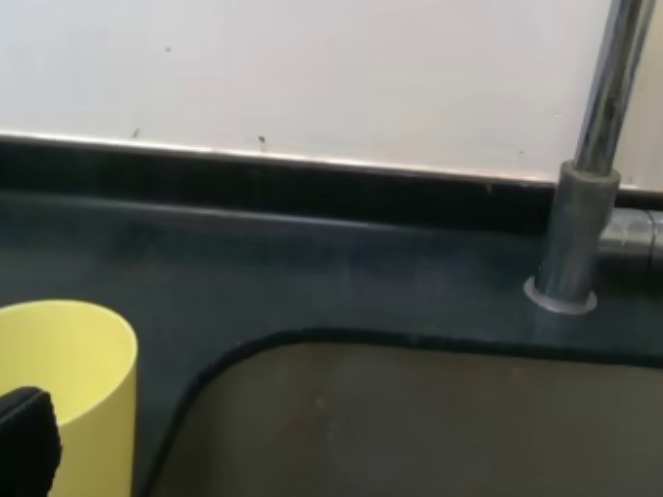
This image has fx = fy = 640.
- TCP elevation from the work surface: 17.0 centimeters.
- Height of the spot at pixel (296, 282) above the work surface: 0.0 centimeters.
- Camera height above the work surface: 24.3 centimeters.
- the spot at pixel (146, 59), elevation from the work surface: 11.3 centimeters.
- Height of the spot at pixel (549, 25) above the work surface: 16.0 centimeters.
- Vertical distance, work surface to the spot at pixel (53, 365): 5.7 centimeters.
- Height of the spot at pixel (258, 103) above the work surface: 8.7 centimeters.
